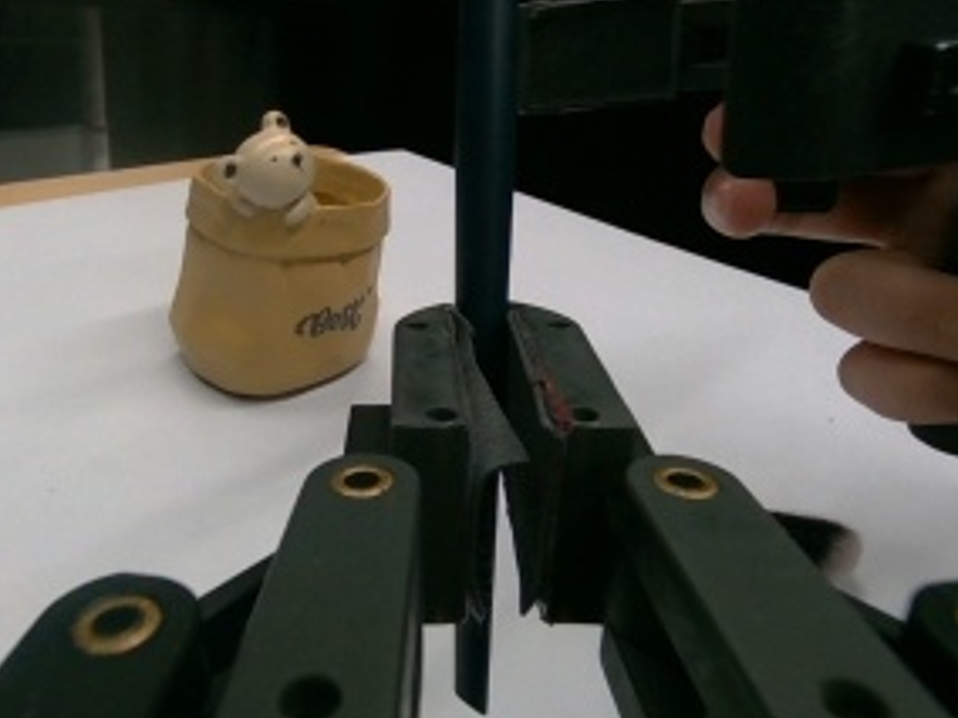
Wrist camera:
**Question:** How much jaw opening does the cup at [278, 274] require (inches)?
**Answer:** 2.8 in

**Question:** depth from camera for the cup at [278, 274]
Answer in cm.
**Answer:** 26.0 cm

